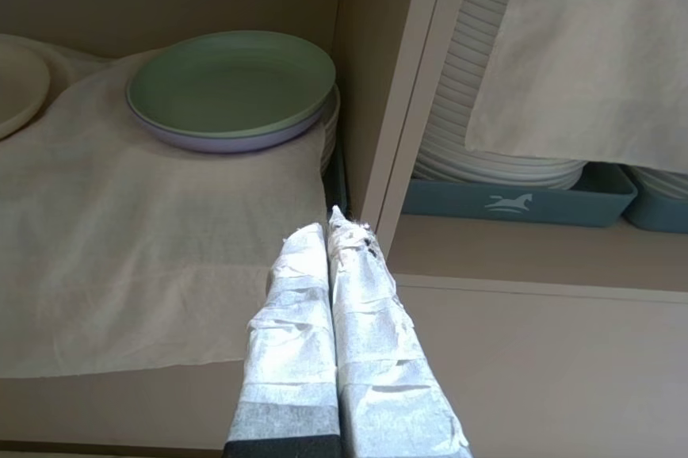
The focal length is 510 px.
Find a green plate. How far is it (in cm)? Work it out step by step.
Pixel: (238, 82)
Opposite edges: (128, 84), (332, 84)
Size in the image = 332 − 128 = 204 px
True size ≈ 18.7 cm
Depth = focal length × true size / size in the image = 510 × 18.7 / 204 = 46.8 cm
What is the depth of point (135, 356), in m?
0.471
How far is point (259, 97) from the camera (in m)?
0.464
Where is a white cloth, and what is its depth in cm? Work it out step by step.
Pixel: (58, 253)
Opposite edges: (45, 113), (52, 375)
Size in the image = √((52 − 45)² + (375 − 113)²) = 262 px
True size ≈ 24.7 cm
Depth = focal length × true size / size in the image = 510 × 24.7 / 262 = 48.1 cm
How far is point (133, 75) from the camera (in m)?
0.477
